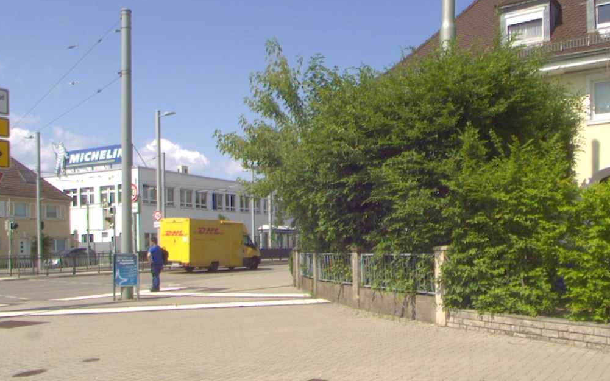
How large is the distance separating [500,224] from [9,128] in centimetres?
1161

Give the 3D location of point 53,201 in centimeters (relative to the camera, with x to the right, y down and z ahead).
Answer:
(-2297, 107, 5613)

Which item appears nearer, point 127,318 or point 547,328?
point 547,328

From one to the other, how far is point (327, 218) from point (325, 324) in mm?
4304

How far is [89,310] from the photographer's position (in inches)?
544

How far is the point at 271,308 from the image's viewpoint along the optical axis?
13.0 meters

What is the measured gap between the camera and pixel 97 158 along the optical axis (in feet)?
228

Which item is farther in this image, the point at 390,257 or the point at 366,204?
the point at 366,204

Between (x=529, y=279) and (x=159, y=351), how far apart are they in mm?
5400

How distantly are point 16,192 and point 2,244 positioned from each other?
4619mm

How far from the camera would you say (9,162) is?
47.7ft

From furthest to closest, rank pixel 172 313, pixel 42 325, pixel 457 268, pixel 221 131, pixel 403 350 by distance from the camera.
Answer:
pixel 221 131, pixel 172 313, pixel 42 325, pixel 457 268, pixel 403 350

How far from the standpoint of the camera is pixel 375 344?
808cm

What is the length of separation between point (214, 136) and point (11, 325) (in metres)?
6.83

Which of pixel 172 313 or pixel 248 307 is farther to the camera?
pixel 248 307

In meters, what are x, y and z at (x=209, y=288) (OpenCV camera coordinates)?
(-3.24, 3.24, 20.46)

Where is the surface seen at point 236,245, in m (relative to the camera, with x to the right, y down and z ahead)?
(-3.94, 3.11, 34.90)

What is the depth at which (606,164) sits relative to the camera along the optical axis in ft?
53.8

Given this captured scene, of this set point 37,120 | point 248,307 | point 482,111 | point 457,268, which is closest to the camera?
point 457,268

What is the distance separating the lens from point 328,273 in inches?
572

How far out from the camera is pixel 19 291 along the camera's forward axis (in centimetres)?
2029

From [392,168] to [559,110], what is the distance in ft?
18.3

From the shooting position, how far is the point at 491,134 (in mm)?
10010
